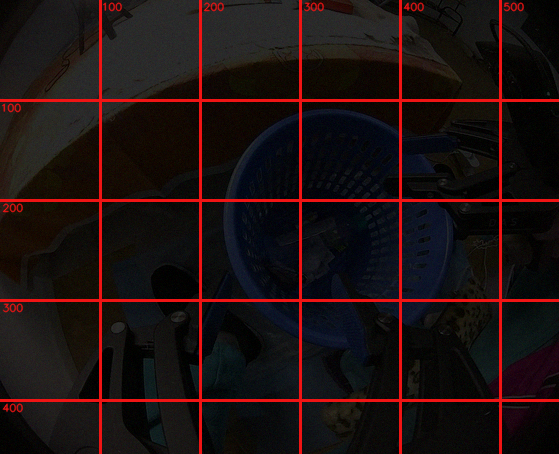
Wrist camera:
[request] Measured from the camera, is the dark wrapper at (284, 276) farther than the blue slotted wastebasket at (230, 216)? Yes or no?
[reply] yes
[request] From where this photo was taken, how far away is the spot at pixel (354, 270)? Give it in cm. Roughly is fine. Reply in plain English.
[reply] It's roughly 40 cm from the lens.
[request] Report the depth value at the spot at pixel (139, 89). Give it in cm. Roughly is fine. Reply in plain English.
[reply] Maybe 16 cm.
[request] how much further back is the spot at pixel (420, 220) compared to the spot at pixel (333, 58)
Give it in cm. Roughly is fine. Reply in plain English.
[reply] About 5 cm further away.
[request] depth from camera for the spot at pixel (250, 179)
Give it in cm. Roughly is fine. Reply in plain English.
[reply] 22 cm from the camera.
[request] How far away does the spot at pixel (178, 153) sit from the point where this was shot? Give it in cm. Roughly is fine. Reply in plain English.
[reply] Estimated at 26 cm.
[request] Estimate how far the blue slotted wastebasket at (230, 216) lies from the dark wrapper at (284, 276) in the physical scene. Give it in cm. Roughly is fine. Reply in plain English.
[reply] approx 24 cm
